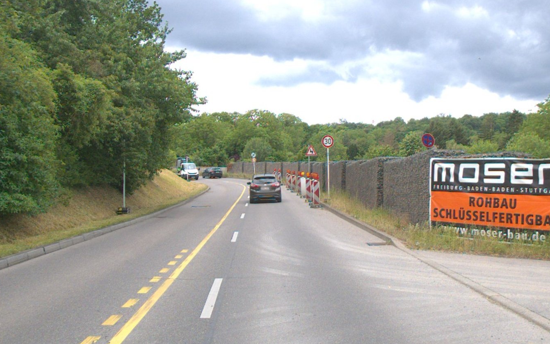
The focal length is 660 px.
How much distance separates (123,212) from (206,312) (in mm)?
20231

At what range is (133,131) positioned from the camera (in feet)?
83.1

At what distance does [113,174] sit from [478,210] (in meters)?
19.9

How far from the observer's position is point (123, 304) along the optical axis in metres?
8.19

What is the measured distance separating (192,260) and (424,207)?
6.58m

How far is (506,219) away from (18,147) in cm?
1138

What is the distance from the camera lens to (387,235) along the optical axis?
15905mm

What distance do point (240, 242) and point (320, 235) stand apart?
2477 mm

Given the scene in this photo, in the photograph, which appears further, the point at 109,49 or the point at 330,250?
the point at 109,49

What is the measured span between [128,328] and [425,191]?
10.9m

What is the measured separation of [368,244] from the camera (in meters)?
15.3

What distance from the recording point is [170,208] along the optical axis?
32317 millimetres

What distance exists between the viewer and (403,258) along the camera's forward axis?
12.7 meters

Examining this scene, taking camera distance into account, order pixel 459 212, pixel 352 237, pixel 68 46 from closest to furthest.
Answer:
pixel 459 212
pixel 352 237
pixel 68 46

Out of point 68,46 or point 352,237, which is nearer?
point 352,237

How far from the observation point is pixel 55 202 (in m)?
20.2

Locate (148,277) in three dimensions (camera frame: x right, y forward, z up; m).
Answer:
(-2.00, 10.44, -1.59)

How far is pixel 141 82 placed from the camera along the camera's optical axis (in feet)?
90.8

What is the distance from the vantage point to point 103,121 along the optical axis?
76.9 ft

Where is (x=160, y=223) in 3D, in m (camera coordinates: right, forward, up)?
(-4.09, 23.59, -1.74)

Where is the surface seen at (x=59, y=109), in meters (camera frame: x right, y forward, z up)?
(-6.96, 21.37, 1.93)

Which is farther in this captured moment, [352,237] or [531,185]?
[352,237]

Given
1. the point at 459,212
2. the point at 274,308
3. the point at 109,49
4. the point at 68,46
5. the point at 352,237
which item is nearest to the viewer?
the point at 274,308
